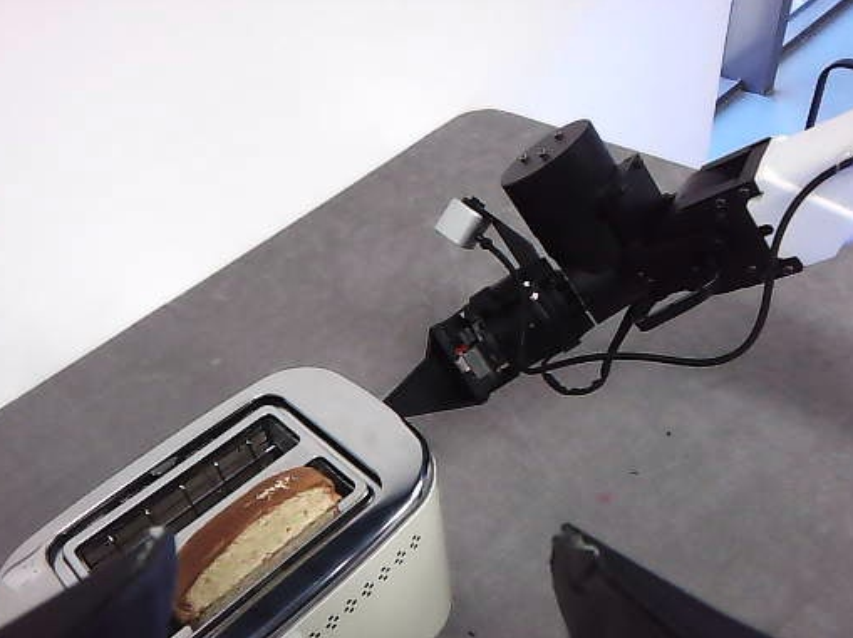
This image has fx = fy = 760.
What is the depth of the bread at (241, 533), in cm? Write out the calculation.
Real size ≈ 4.0 cm
Opposite edges: (223, 509), (268, 568)
Size in pixels = sqrt((268 - 223)^2 + (568 - 509)^2) = 74 px
Depth = focal length * real size / size in pixels = 760 * 4.0 / 74 = 41.1 cm
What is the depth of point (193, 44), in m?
0.755
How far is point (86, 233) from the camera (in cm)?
77.1
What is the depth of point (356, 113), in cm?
95.7
